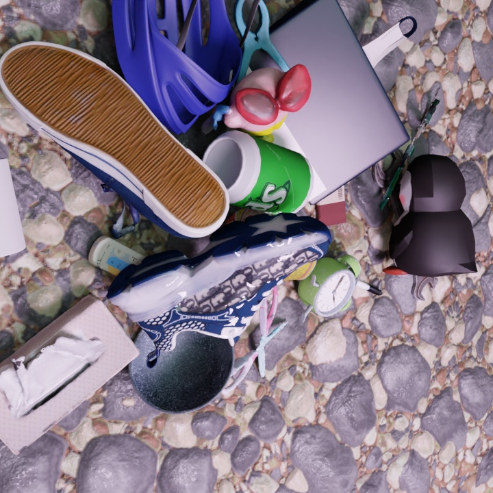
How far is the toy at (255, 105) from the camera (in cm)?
77.2
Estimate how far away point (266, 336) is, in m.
0.85
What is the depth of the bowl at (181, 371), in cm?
80.7
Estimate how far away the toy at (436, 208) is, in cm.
96.0
